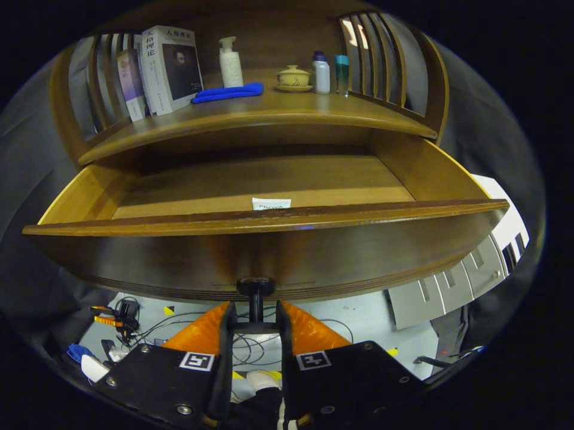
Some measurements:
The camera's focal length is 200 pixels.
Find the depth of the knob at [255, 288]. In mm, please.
112 millimeters
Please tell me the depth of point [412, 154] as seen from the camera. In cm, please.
24.3 centimeters
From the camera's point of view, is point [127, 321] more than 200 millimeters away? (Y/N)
Y
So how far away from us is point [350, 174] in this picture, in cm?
30.2 centimeters
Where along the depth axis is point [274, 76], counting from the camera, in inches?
15.2 inches
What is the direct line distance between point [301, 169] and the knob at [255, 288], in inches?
9.5 inches
